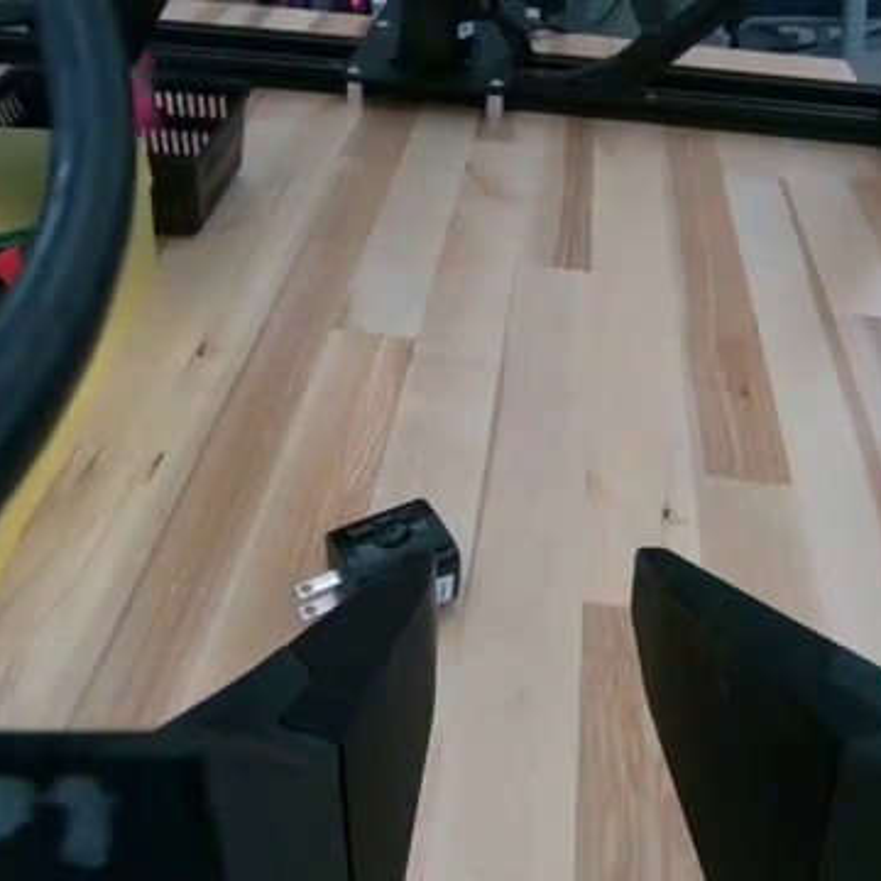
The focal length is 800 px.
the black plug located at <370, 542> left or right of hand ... left
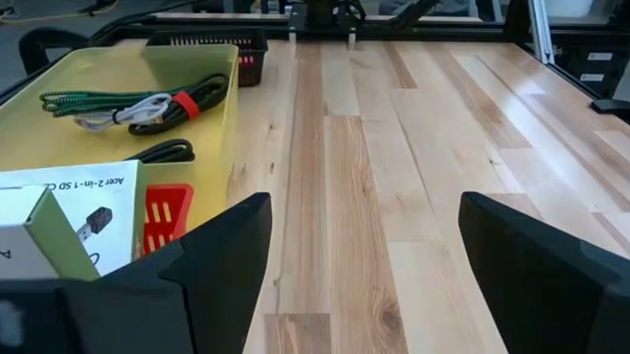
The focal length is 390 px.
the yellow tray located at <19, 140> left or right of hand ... left
